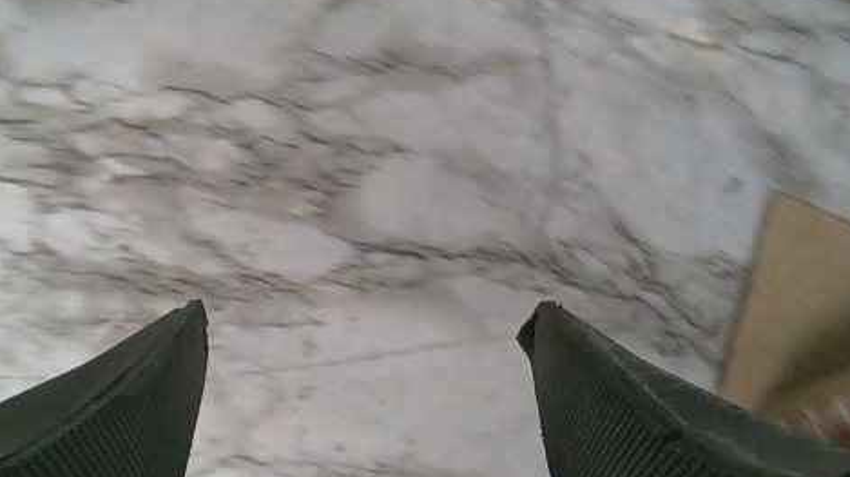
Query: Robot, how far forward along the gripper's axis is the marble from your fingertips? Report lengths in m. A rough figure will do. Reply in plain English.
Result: I'd say 0.20 m.
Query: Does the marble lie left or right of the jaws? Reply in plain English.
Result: My answer: right.
